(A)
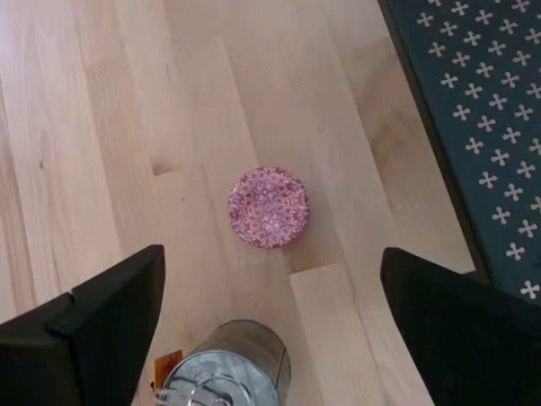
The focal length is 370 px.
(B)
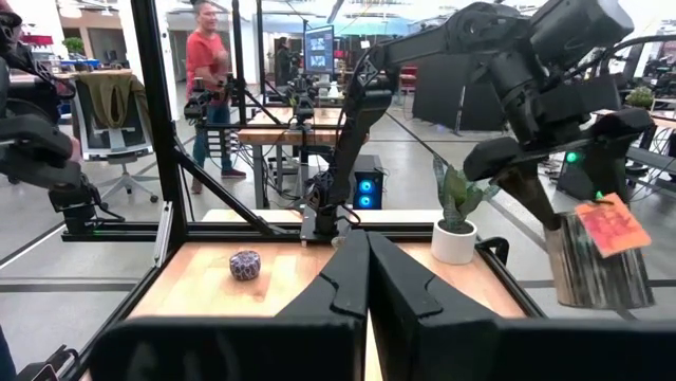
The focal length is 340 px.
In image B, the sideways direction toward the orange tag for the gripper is right.
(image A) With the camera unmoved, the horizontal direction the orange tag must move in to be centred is right.
